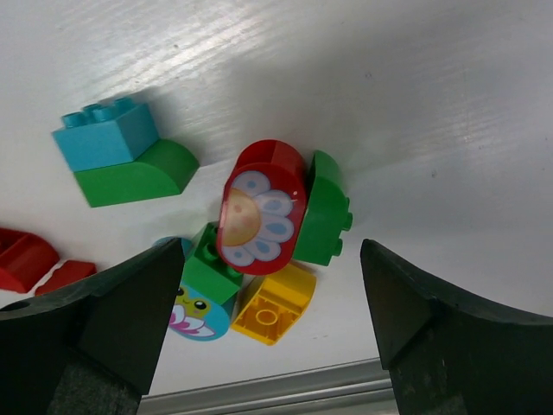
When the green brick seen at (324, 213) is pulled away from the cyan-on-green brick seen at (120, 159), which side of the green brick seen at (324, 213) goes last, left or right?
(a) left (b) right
a
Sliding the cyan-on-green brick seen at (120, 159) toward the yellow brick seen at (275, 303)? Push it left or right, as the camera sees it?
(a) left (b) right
b
